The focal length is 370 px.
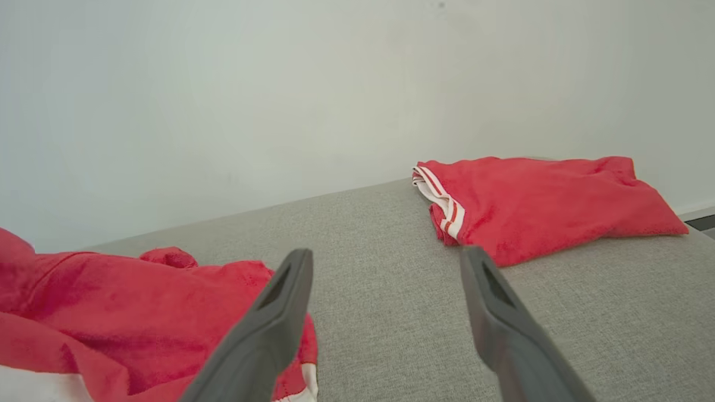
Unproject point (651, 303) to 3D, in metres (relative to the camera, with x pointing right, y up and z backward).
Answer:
(0.197, -0.067, -0.221)

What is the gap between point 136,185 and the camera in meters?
0.64

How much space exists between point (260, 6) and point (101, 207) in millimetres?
405

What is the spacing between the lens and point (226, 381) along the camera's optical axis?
0.221ft

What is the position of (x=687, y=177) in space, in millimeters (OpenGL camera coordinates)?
(674, 54, -693)

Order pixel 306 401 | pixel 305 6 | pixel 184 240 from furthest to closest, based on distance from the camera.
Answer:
pixel 305 6
pixel 184 240
pixel 306 401

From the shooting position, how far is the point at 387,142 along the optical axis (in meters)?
0.64

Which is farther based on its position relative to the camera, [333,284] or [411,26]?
[411,26]

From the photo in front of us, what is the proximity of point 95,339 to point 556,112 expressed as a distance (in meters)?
0.69

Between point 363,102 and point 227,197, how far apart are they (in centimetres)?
27.4

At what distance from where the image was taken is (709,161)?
0.68 metres

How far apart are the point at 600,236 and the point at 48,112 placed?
2.407ft

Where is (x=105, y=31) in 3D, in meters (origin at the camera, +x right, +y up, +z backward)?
(-0.343, 0.230, -0.567)

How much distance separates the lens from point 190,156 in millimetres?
628

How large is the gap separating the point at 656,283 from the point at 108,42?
2.309ft

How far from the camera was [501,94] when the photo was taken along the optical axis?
0.62 meters

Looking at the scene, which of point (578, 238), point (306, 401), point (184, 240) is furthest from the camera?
point (184, 240)

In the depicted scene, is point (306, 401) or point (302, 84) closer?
point (306, 401)

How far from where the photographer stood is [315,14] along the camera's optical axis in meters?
0.57

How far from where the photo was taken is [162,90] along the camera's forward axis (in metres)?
0.59

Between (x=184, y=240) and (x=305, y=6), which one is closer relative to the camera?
(x=184, y=240)

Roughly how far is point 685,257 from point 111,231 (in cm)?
77.6

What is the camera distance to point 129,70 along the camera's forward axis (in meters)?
0.58
